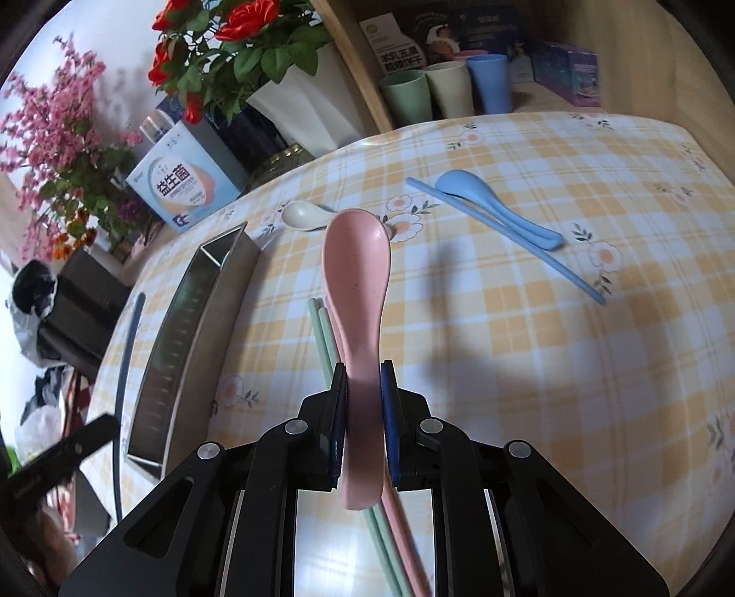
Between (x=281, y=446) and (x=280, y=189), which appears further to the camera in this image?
(x=280, y=189)

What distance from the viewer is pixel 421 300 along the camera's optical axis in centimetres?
19.7

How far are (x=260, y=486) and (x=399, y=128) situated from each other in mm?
446

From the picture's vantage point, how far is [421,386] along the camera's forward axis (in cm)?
16.3

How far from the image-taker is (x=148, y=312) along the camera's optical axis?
1.328 feet

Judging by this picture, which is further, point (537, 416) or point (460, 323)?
point (460, 323)

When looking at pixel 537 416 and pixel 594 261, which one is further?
pixel 594 261

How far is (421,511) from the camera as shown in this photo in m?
0.12

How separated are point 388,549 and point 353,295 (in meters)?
0.14

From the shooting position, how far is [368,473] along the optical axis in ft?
0.32

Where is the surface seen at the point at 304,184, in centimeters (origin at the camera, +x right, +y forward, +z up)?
(-8.4, 37.9, 17.3)

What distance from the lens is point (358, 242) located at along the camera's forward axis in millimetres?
148

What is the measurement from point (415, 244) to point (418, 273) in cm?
3.1

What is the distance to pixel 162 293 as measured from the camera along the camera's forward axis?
1.358 feet

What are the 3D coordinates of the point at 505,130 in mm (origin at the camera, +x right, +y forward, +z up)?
(183, 280, 224)

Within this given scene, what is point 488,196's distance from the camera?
0.695ft

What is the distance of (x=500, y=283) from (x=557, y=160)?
18.3 centimetres

